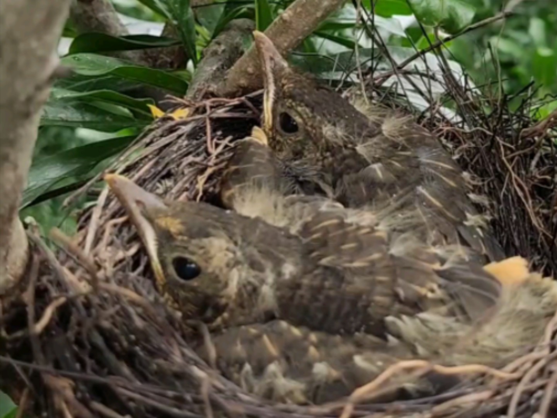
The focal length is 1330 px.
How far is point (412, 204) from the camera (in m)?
0.397
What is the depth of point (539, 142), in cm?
42.9
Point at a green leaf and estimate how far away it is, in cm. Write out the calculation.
Position in the image: (123, 71)
Edges: (62, 59), (186, 86)
Size in the image = sqrt((186 - 62)**2 + (86 - 59)**2) = 127 px
True size ~ 4.2 cm
Depth = focal length * true size / size in the image = 1330 * 4.2 / 127 = 44.0 cm
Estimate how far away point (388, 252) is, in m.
0.366
